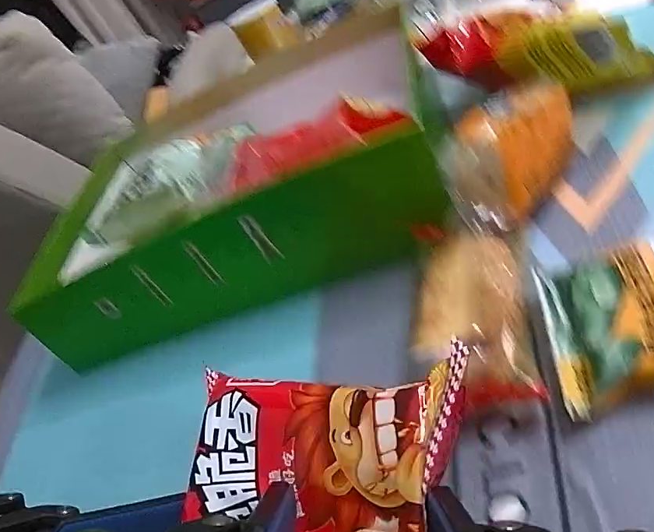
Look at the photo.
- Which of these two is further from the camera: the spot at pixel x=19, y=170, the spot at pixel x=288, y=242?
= spot at pixel x=19, y=170
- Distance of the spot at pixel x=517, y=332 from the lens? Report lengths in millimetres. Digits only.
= 207
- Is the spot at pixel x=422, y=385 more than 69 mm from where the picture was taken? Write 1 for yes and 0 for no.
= 1
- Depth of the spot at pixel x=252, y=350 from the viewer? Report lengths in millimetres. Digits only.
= 298
